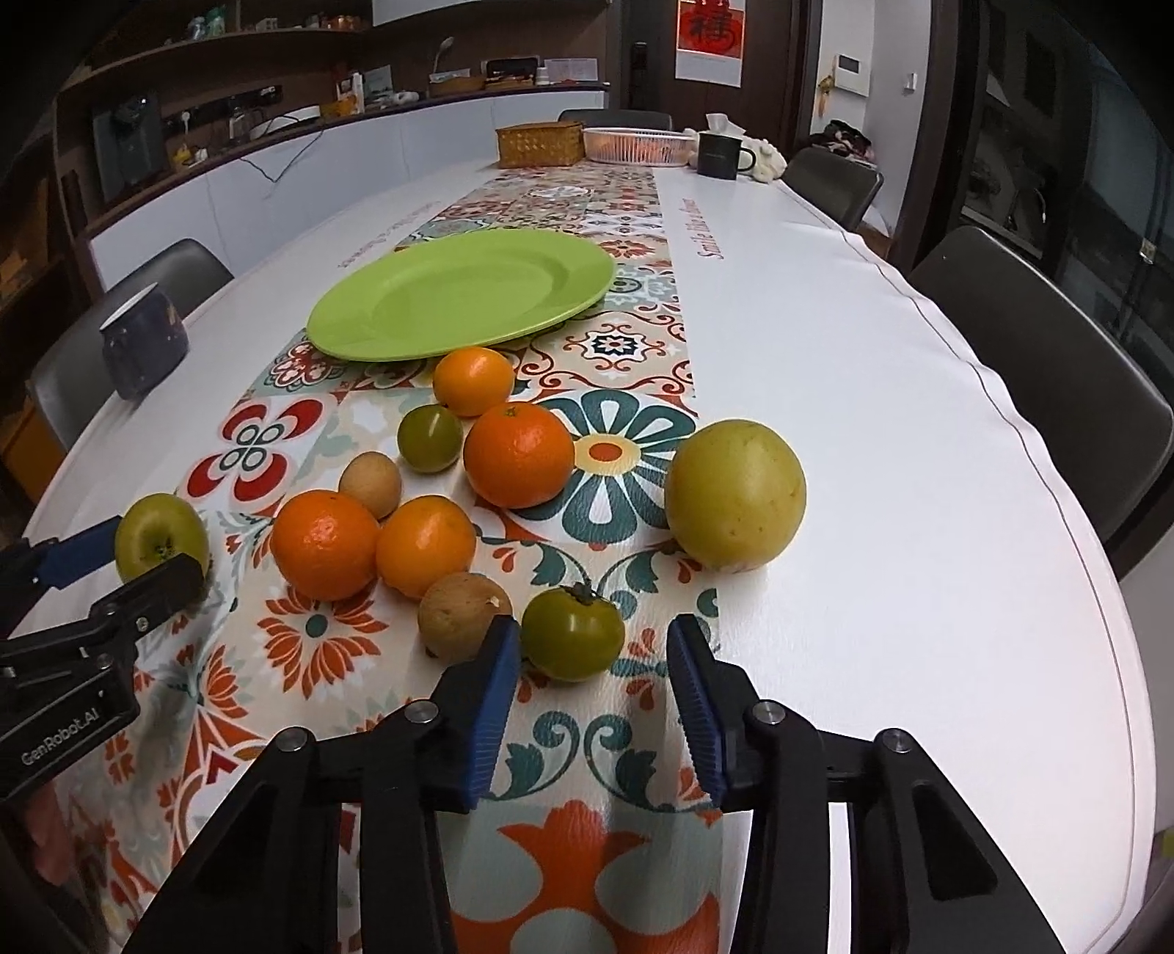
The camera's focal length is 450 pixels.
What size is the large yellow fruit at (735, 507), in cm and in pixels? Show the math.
Physical size ~ 4.9 cm
Edges: (735, 418), (735, 572)
Apparent size = 572 - 418 = 154 px
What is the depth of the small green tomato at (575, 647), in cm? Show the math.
Physical size ~ 2.8 cm
Edges: (561, 586), (583, 682)
Apparent size = sqrt((583 - 561)**2 + (682 - 586)**2) = 98 px
Depth = focal length * physical size / apparent size = 450 * 2.8 / 98 = 12.9 cm
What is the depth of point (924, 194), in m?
1.108
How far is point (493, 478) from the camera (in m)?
0.155
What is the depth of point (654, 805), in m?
0.108
